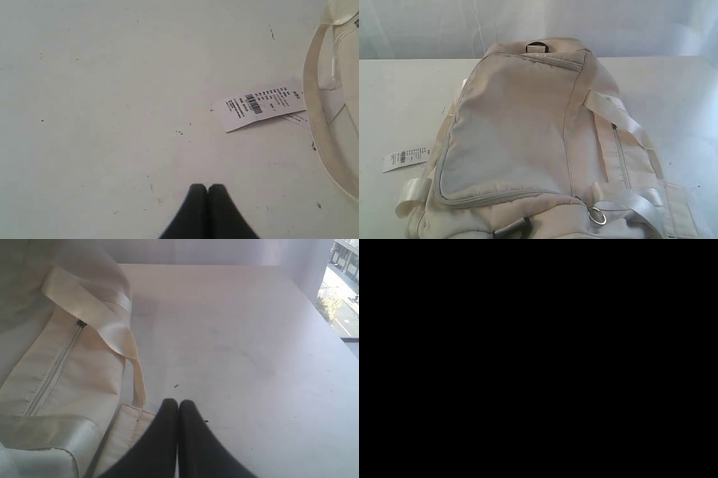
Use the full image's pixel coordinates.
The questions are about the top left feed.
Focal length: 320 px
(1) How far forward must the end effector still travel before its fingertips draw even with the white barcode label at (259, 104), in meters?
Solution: Something like 0.236 meters.
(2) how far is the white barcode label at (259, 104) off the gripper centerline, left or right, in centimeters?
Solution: Looks like 6.1 centimeters right.
